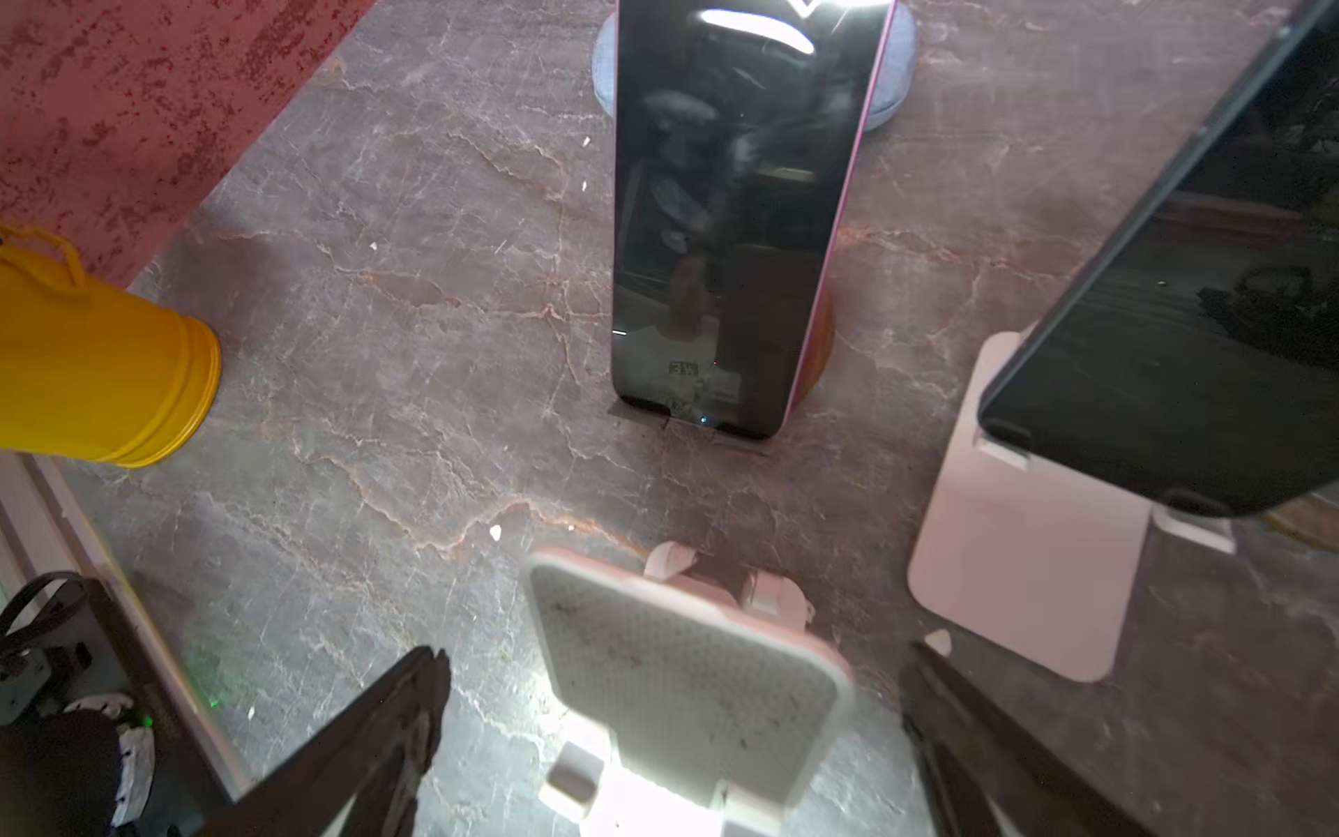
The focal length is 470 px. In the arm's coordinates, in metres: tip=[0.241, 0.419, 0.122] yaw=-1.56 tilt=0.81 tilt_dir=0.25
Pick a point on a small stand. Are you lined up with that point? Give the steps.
Small stand: at (697, 711)
Spot straight below the gripper: (657, 674)
Error right in the image ≈ 0.006 m
Error up in the image ≈ -0.008 m
Image right, in the arm's axes = (cos(yaw), sin(yaw)) = (cos(-1.56), sin(-1.56)) = (0.011, -1.000)
Image up, in the arm's axes = (-sin(yaw), cos(yaw)) = (1.000, 0.011)
Move = error right · image right + error up · image up = 0.006 · (0.011, -1.000) + (-0.008) · (1.000, 0.011) = (-0.008, -0.006) m
Target = tip + move = (0.241, 0.419) + (-0.008, -0.006) = (0.233, 0.413) m
Distance to move = √((-0.008)² + (-0.006)²) = 0.010 m
Lined up (within 0.02 m)? 0.010 < 0.02, so yes
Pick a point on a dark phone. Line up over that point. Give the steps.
Dark phone: at (1188, 327)
Spot straight below the gripper: (657, 674)
Error right in the image ≈ 0.118 m
Error up in the image ≈ 0.066 m
Image right, in the arm's axes = (cos(yaw), sin(yaw)) = (cos(-1.56), sin(-1.56)) = (0.011, -1.000)
Image up, in the arm's axes = (-sin(yaw), cos(yaw)) = (1.000, 0.011)
Move = error right · image right + error up · image up = 0.118 · (0.011, -1.000) + 0.066 · (1.000, 0.011) = (0.067, -0.117) m
Target = tip + move = (0.241, 0.419) + (0.067, -0.117) = (0.308, 0.302) m
Distance to move = √(0.067² + (-0.117)²) = 0.135 m
Lined up to begin with (within 0.02 m)? 0.135 ≥ 0.02, so no
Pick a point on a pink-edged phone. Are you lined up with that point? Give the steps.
Pink-edged phone: at (733, 210)
Spot straight below the gripper: (657, 674)
Error right in the image ≈ 0.020 m
Error up in the image ≈ 0.116 m
Image right, in the arm's axes = (cos(yaw), sin(yaw)) = (cos(-1.56), sin(-1.56)) = (0.011, -1.000)
Image up, in the arm's axes = (-sin(yaw), cos(yaw)) = (1.000, 0.011)
Move = error right · image right + error up · image up = 0.020 · (0.011, -1.000) + 0.116 · (1.000, 0.011) = (0.116, -0.019) m
Target = tip + move = (0.241, 0.419) + (0.116, -0.019) = (0.357, 0.400) m
Distance to move = √(0.116² + (-0.019)²) = 0.118 m
Lined up (within 0.02 m)? 0.118 ≥ 0.02, so no
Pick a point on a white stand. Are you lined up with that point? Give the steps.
White stand: at (1014, 564)
Spot straight below the gripper: (657, 674)
Error right in the image ≈ 0.110 m
Error up in the image ≈ 0.020 m
Image right, in the arm's axes = (cos(yaw), sin(yaw)) = (cos(-1.56), sin(-1.56)) = (0.011, -1.000)
Image up, in the arm's axes = (-sin(yaw), cos(yaw)) = (1.000, 0.011)
Move = error right · image right + error up · image up = 0.110 · (0.011, -1.000) + 0.020 · (1.000, 0.011) = (0.021, -0.110) m
Target = tip + move = (0.241, 0.419) + (0.021, -0.110) = (0.262, 0.309) m
Distance to move = √(0.021² + (-0.110)²) = 0.112 m
Lined up (within 0.02 m)? 0.112 ≥ 0.02, so no
